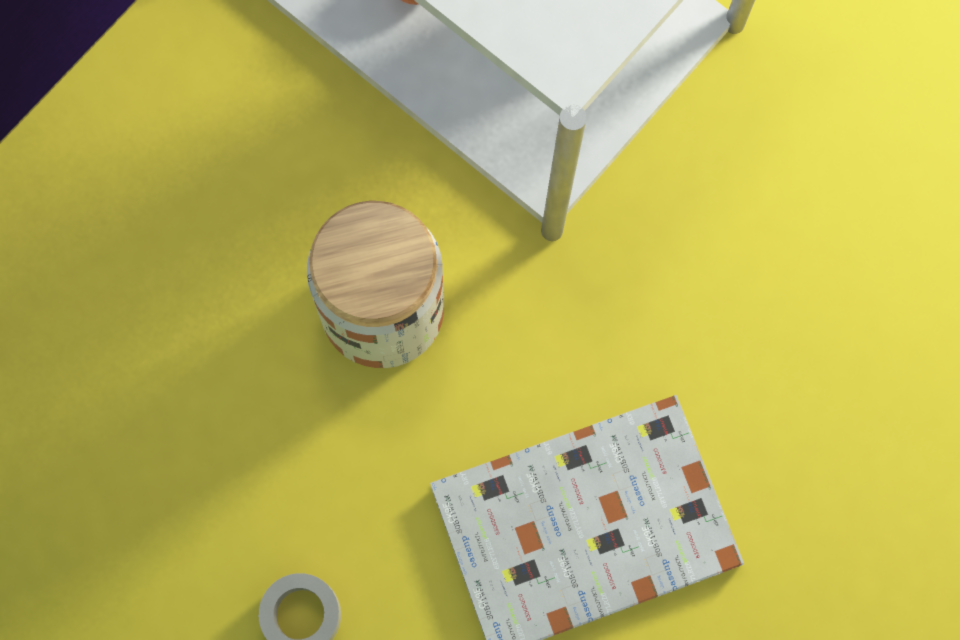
Measured from the camera, the jar at (377,283) is 92.5 centimeters away.
Looking through the camera, the surface at (63,107) is about 107.6 centimeters away.
In this image, the depth of the surface at (952,154) is roughly 107.5 centimeters.
The distance between the lens and the surface at (482,89) is 107.0 centimeters.
In camera coordinates, the surface at (624,434) has a depth of 101.1 centimeters.
Seen from the camera, the surface at (175,185) lies at a depth of 106.3 centimeters.
The camera depth at the surface at (643,56) is 107.7 centimeters.
The estimated distance from the surface at (482,89) to the jar at (377,283) is 20.9 centimeters.
